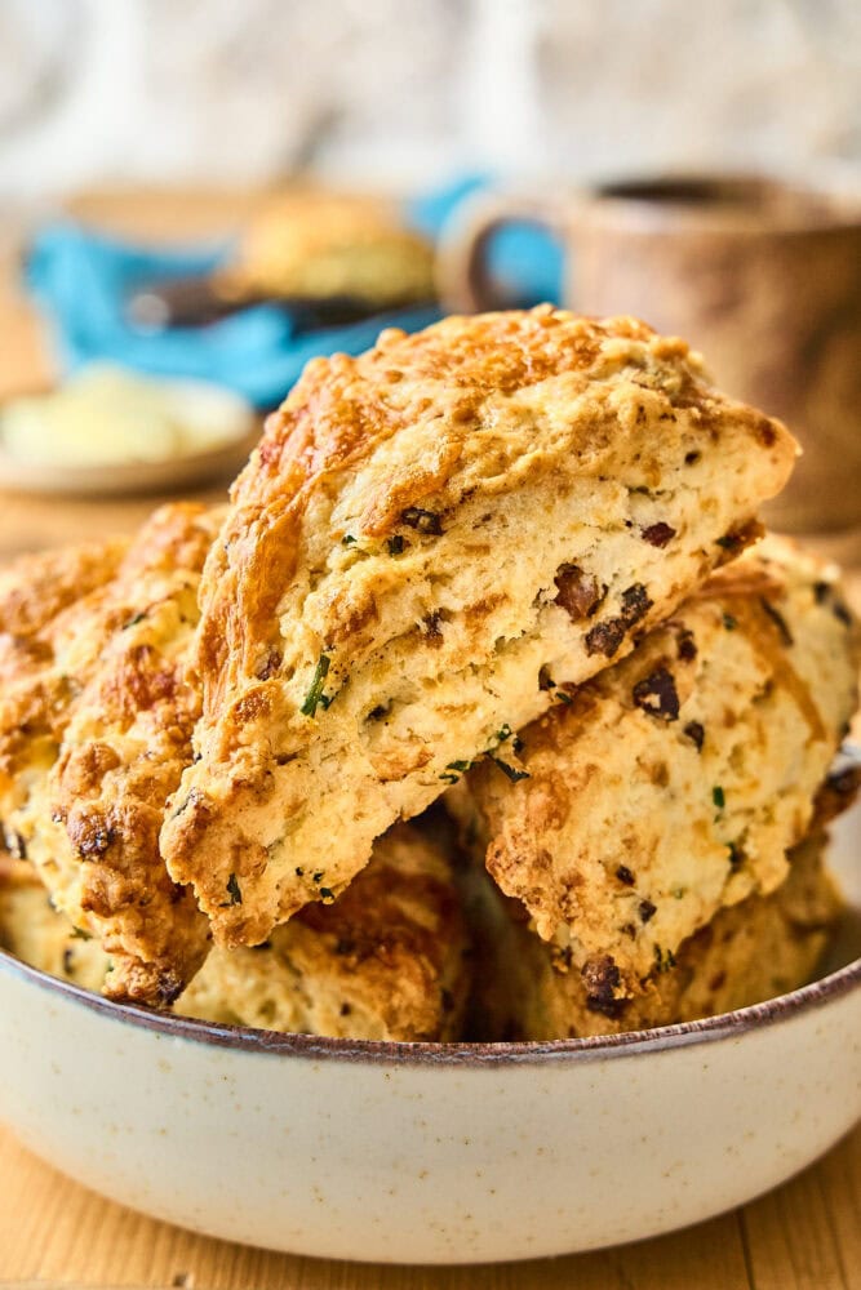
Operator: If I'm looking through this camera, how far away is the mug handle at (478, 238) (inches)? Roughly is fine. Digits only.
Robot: 24
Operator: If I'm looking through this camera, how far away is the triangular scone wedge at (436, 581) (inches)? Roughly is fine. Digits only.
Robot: 14
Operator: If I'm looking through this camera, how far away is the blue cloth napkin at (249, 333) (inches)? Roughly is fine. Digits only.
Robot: 27
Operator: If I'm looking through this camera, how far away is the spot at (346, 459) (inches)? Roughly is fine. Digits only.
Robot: 14
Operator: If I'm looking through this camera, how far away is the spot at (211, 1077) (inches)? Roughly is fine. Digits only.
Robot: 14
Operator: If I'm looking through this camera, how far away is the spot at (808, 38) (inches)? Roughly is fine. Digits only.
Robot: 36
